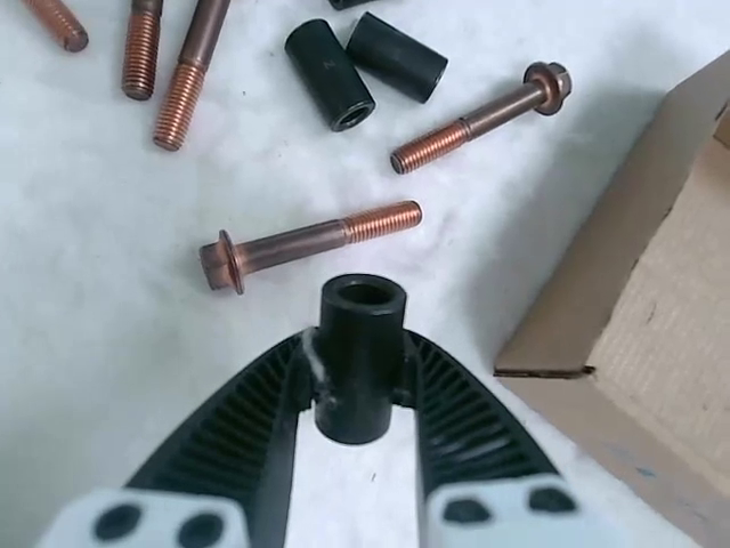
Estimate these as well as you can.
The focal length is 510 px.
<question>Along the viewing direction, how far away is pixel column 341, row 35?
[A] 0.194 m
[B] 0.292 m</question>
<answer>[A] 0.194 m</answer>
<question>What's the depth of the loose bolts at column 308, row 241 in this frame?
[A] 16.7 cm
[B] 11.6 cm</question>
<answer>[A] 16.7 cm</answer>
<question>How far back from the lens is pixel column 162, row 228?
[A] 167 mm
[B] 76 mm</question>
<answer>[A] 167 mm</answer>
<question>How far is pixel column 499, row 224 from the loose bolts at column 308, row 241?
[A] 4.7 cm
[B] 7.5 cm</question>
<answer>[B] 7.5 cm</answer>
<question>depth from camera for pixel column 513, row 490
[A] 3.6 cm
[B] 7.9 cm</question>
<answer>[B] 7.9 cm</answer>
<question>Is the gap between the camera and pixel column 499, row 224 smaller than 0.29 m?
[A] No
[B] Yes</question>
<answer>[B] Yes</answer>
